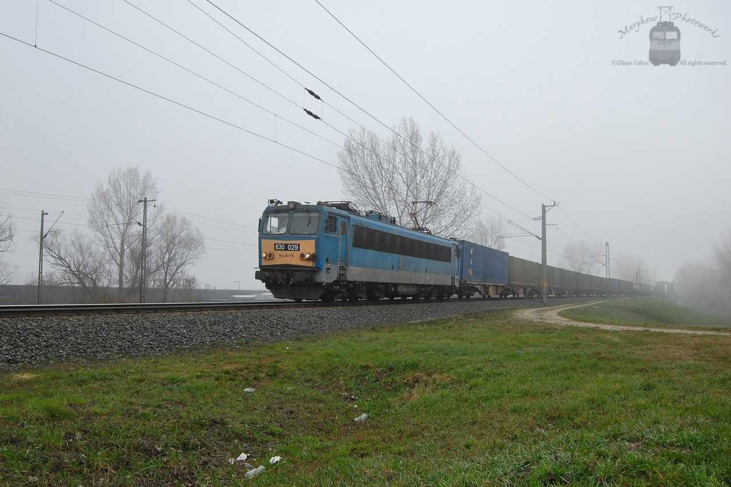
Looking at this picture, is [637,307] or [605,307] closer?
[605,307]

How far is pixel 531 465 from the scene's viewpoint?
11.8ft

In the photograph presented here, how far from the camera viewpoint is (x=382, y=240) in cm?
1914

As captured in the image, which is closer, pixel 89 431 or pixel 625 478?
pixel 625 478

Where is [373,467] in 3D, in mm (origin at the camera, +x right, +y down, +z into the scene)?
(75, 2194, 4500)

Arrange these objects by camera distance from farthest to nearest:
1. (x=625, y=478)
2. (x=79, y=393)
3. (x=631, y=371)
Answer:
(x=631, y=371), (x=79, y=393), (x=625, y=478)

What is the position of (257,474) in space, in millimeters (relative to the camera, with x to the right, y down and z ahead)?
(-1126, 2412, 4812)

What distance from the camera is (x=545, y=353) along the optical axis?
9.00 m

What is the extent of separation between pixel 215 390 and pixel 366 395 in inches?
97.8

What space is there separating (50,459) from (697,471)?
16.6ft

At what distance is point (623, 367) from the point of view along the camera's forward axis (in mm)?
7422

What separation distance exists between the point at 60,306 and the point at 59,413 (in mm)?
6962

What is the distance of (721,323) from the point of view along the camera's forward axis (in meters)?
40.1

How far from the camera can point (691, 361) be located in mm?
7656

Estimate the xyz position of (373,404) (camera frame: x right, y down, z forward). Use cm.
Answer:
(13, 253, 724)

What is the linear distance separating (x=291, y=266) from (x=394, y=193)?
1970 cm

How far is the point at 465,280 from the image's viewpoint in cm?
2892

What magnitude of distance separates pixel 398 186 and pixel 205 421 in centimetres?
3020

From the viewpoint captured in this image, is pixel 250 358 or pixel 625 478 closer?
pixel 625 478

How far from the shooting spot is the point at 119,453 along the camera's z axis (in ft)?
14.6

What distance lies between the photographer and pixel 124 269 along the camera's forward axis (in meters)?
38.7

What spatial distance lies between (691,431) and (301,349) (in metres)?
7.56

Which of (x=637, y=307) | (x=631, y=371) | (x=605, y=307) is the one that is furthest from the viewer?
(x=637, y=307)
